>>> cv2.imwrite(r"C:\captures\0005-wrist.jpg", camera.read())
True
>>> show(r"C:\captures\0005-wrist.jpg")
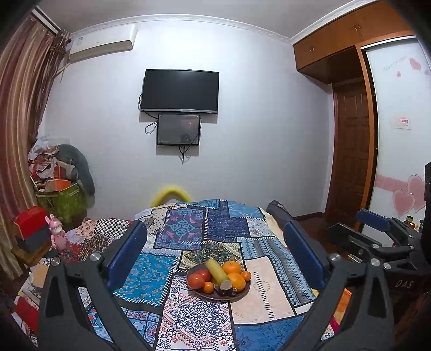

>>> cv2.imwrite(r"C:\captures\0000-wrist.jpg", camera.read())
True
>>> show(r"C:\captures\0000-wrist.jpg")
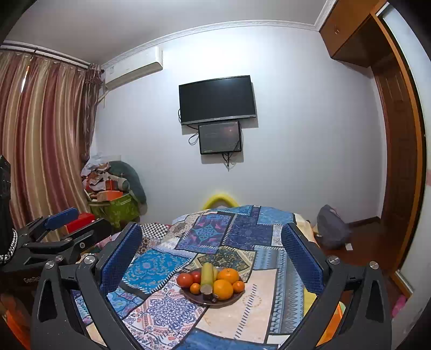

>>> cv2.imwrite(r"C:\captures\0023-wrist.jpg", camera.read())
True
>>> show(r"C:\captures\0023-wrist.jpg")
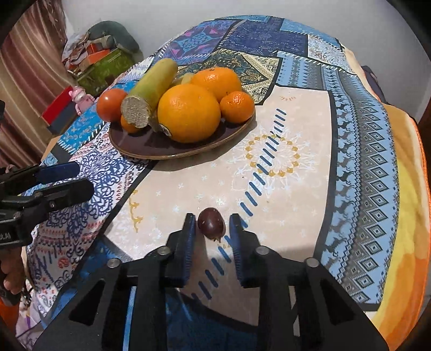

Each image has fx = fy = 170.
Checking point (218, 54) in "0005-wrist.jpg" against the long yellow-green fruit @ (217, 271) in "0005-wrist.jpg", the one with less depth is the long yellow-green fruit @ (217, 271) in "0005-wrist.jpg".
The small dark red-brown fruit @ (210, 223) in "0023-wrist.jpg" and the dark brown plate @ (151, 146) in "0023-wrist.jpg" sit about 0.1 m from each other.
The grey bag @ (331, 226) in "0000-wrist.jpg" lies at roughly 1.3 m from the camera.
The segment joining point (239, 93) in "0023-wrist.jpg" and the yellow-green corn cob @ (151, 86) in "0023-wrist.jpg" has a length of 0.1 m.
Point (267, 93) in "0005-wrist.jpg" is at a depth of 1.6 m.
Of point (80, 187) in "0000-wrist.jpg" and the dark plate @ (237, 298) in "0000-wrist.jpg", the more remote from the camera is point (80, 187) in "0000-wrist.jpg".
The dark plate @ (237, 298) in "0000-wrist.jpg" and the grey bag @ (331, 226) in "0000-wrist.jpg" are 1.4 m apart.
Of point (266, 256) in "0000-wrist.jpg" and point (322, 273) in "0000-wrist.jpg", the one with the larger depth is point (266, 256) in "0000-wrist.jpg".
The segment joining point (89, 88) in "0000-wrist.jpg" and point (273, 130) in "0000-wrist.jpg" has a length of 2.4 m.
